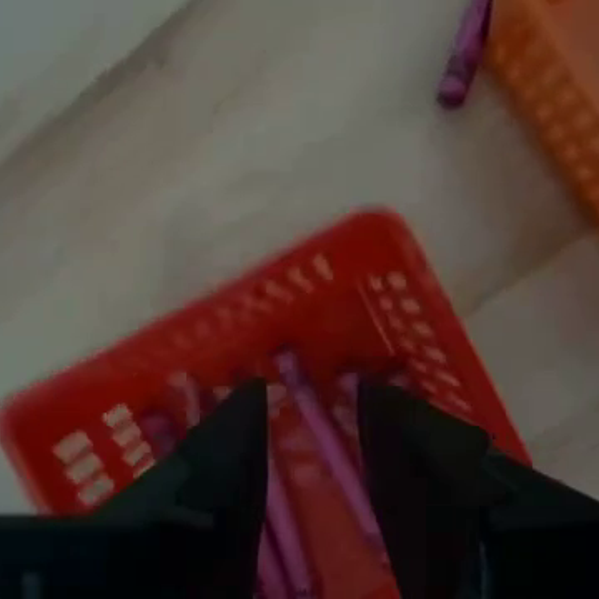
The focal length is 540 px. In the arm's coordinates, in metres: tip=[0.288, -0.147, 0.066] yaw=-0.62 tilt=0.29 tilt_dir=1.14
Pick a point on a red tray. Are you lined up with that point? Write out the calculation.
Red tray: at (341, 301)
Spot straight below the gripper: (313, 350)
Error right in the image ~ 0.008 m
Error up in the image ~ 0.016 m
Image right, in the arm's axes = (cos(yaw), sin(yaw)) = (cos(-0.62), sin(-0.62)) = (0.814, -0.581)
Image up, in the arm's axes = (-sin(yaw), cos(yaw)) = (0.581, 0.814)
Move = error right * image right + error up * image up = 0.008 * (0.814, -0.581) + 0.016 * (0.581, 0.814) = (0.016, 0.008) m
Goal = tip + move = (0.288, -0.147) + (0.016, 0.008) = (0.304, -0.139) m
Distance to move = sqrt(0.016**2 + 0.008**2) = 0.018 m
Lined up (within 0.02 m)? 0.018 < 0.02, so yes
